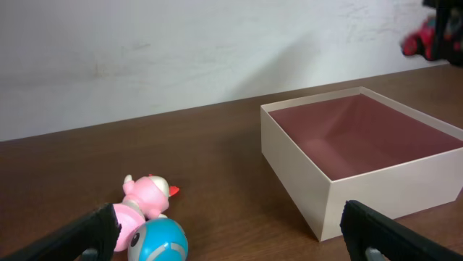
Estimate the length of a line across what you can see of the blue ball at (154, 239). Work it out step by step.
True size ≈ 5.3 cm
Edge pixels: (132, 239), (186, 239)
Size in pixels = 186 − 132 = 54 px
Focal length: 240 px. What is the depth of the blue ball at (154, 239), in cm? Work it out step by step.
Depth = focal length × true size / size in pixels = 240 × 5.3 / 54 = 23.6 cm
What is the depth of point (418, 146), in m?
0.319
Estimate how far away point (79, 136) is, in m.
0.547
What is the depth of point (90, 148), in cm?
49.4
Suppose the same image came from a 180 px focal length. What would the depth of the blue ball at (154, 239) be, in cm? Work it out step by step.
Depth = focal length × true size / size in pixels = 180 × 5.3 / 54 = 17.7 cm
